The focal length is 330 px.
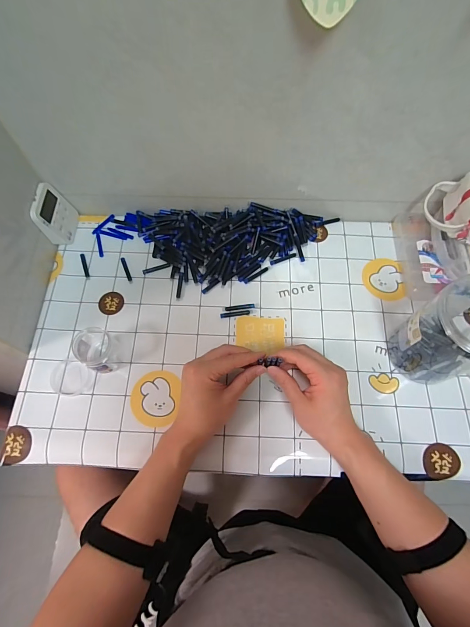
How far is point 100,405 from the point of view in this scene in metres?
0.460

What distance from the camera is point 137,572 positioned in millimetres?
324

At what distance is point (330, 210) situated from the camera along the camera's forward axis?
585 mm

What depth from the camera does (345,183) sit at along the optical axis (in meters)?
0.526

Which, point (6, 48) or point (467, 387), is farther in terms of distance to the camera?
point (467, 387)

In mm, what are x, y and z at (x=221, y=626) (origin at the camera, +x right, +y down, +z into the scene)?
(-12, 289, 288)

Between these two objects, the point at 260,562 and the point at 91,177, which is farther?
the point at 91,177

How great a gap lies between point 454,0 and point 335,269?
325mm

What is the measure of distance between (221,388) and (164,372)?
0.380 ft

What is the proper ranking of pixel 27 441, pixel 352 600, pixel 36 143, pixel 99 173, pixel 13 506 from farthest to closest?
pixel 13 506
pixel 99 173
pixel 36 143
pixel 27 441
pixel 352 600

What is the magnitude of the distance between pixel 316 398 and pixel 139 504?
0.234 meters

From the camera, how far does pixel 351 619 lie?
30.5cm

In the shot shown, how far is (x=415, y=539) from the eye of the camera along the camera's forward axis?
1.112 feet

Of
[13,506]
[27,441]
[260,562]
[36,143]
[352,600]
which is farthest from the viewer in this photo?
[13,506]

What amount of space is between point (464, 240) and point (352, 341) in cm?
23.2

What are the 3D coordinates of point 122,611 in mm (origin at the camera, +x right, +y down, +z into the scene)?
(-110, 291, 306)

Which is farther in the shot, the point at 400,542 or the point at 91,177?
the point at 91,177

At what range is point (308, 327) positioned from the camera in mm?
511

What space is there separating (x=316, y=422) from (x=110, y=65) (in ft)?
1.617

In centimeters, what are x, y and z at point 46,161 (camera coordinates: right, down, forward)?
(-29.2, -23.5, 51.8)

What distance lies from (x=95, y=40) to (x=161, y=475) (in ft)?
1.620

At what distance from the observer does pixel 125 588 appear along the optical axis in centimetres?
31.0

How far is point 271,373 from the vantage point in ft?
1.427
